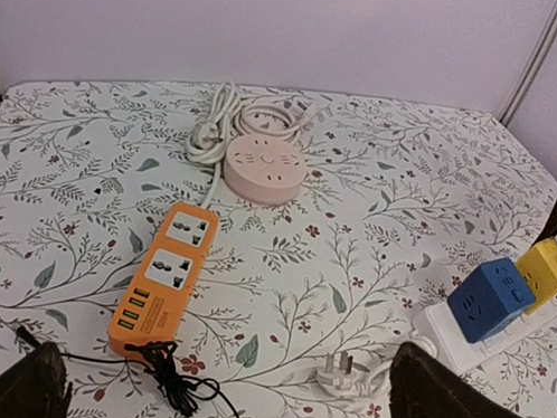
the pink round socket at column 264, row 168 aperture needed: 9.4 centimetres
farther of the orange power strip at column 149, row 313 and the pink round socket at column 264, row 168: the pink round socket
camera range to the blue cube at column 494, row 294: 28.0 centimetres
